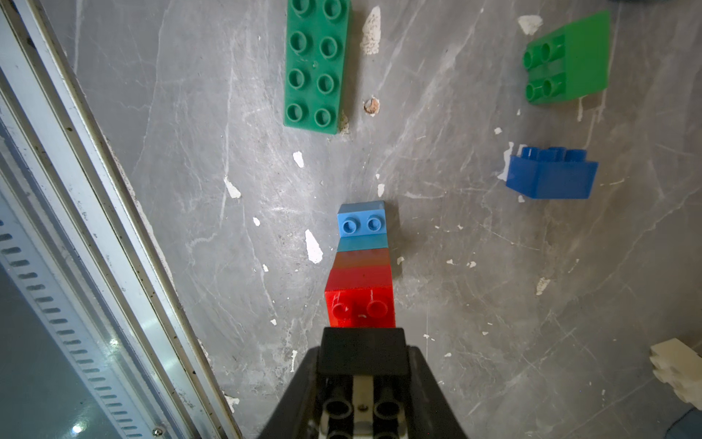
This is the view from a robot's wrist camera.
How far the fingers are from the green square brick located at x=318, y=19 in centimeters? 15.2
Self-check: in my camera frame, up or down to aim at the blue square brick located at x=547, y=174? up
sideways move needed to align with the blue square brick located at x=547, y=174 in centimeters? Positive means left. -10.4
Guess how far the blue square brick located at x=547, y=174 is from the lens. Use centimeters. 13.8
